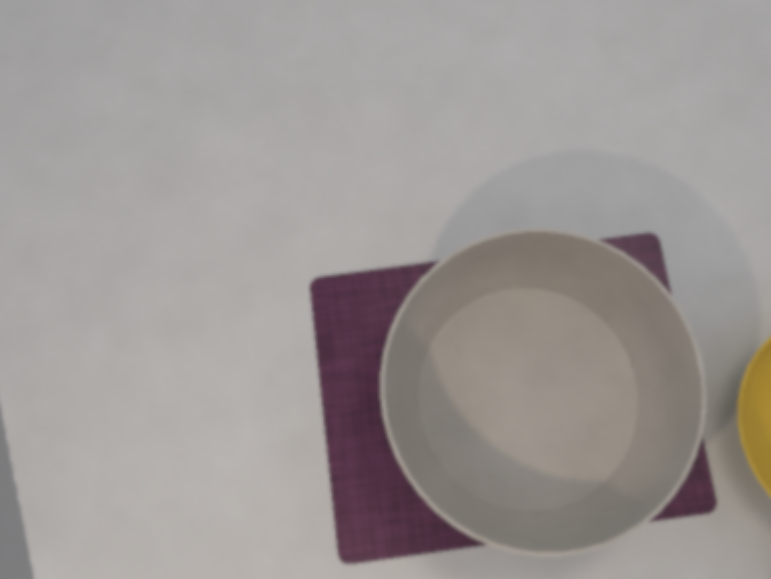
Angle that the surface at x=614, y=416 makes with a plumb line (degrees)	90°
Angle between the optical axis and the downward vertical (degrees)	12°
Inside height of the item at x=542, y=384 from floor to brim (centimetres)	10.5 cm
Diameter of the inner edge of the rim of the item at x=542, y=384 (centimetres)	25.1 cm
